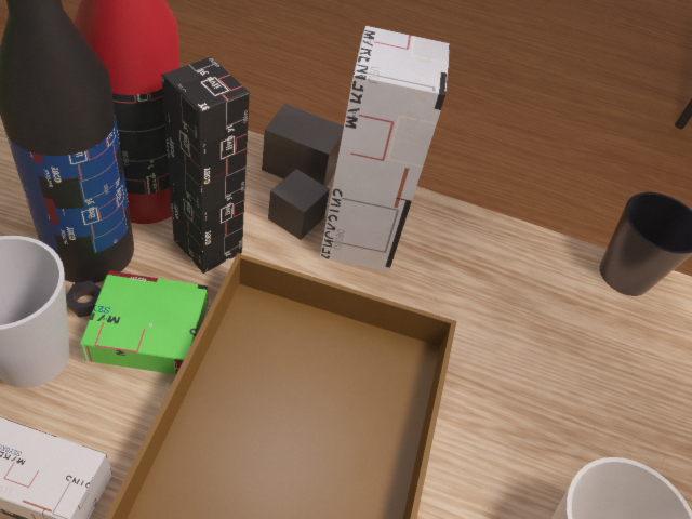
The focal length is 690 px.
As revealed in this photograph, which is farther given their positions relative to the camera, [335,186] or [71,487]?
[335,186]

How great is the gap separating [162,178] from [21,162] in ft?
0.45

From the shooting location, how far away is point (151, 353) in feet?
1.74

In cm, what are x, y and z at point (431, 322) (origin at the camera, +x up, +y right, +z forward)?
(-5.3, 7.2, 58.0)

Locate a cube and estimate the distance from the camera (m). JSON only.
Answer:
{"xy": [297, 203], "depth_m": 0.633}

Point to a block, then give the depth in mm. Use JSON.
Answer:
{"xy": [302, 145], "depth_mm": 664}

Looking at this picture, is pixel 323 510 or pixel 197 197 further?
pixel 197 197

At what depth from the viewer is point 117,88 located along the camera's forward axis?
522mm

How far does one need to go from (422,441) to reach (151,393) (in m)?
0.21

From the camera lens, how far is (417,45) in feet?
1.71

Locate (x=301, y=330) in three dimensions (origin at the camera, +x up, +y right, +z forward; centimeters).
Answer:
(-6.1, -3.9, 59.2)

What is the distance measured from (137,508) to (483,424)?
275 millimetres

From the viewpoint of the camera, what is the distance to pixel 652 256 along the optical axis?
61.8 cm

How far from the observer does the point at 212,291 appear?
0.61 metres

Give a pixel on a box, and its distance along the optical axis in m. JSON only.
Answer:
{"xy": [144, 322], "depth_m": 0.547}

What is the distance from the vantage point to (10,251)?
1.629ft

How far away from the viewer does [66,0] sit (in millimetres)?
2004

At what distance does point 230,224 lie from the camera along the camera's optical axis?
59.3 cm

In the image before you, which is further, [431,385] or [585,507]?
[431,385]

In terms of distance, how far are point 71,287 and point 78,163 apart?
13.0cm
